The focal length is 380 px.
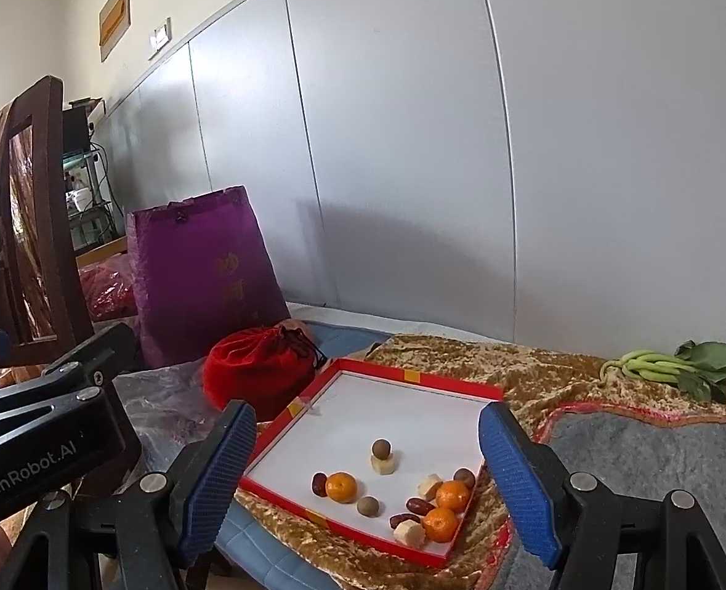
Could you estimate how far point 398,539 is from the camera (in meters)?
0.302

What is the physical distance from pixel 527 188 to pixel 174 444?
63.7 centimetres

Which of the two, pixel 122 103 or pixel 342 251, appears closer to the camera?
pixel 342 251

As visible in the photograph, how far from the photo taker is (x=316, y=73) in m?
0.628

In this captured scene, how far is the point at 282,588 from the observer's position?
0.278 m

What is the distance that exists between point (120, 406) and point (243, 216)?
0.365m

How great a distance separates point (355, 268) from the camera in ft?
2.507

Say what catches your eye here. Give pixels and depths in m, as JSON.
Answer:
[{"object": "pale cut chunk", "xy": [409, 533], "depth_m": 0.299}, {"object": "white floor", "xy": [398, 418], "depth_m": 0.487}, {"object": "wrinkled gold velvet cloth", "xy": [540, 375], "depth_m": 0.510}]

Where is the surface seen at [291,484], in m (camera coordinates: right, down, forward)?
(-0.084, 0.220, 0.396)

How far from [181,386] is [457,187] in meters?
0.545

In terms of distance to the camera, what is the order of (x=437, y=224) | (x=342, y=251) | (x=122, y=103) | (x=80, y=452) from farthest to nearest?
(x=122, y=103) → (x=342, y=251) → (x=437, y=224) → (x=80, y=452)

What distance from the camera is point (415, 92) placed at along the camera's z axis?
54.1 centimetres

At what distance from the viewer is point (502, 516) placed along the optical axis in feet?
1.066

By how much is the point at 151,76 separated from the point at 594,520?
1393mm

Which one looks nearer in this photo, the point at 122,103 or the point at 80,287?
the point at 80,287

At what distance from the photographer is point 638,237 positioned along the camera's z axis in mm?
428

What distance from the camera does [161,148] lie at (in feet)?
3.443

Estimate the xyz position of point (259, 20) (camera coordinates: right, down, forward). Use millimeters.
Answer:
(-225, -599, 642)
